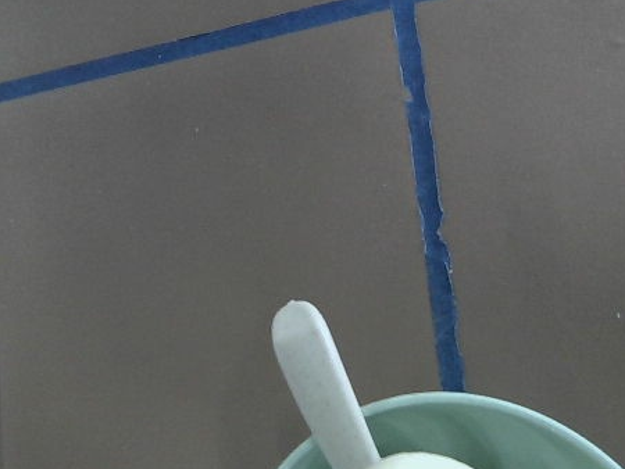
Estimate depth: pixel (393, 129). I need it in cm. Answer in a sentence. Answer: I'd estimate 26.7cm.
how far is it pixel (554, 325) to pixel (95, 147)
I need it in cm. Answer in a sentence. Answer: I'd say 22.0cm.
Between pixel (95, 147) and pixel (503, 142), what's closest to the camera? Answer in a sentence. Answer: Pixel (503, 142) sits closer.
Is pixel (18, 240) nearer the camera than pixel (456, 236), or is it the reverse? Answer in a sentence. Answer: It's pixel (456, 236).
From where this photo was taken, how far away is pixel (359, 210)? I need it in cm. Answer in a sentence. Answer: It's about 26.6cm away.
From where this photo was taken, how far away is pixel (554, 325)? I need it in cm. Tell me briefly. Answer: Maybe 23.6cm.
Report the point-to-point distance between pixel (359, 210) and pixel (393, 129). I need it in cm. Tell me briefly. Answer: Close to 3.7cm.
